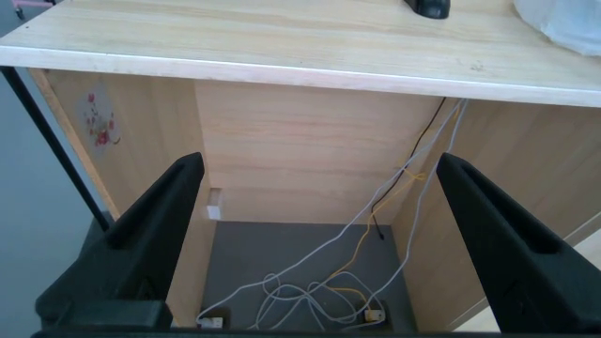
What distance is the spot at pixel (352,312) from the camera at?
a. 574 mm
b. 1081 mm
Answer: b. 1081 mm
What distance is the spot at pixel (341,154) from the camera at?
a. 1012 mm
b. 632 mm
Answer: a. 1012 mm
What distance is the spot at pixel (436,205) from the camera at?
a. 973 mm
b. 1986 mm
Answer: a. 973 mm
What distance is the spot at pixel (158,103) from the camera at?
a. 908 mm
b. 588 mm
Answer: b. 588 mm
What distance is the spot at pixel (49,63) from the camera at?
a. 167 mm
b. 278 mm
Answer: b. 278 mm
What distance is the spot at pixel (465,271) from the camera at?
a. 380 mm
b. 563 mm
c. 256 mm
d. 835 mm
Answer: d. 835 mm
